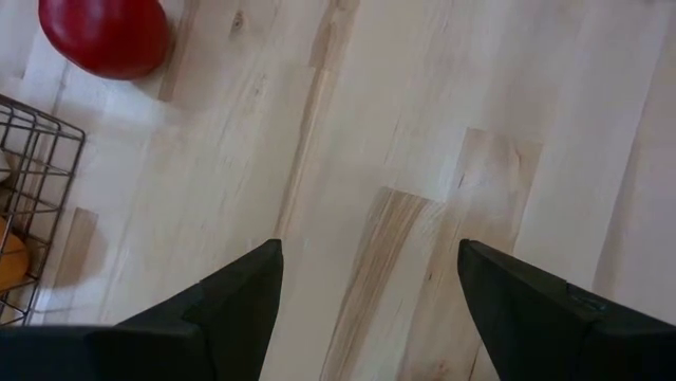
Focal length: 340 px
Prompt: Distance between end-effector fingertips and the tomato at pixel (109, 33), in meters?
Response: Distance is 0.216 m.

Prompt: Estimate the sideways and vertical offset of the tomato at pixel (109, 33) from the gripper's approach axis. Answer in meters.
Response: Go 0.153 m to the left and 0.077 m up.

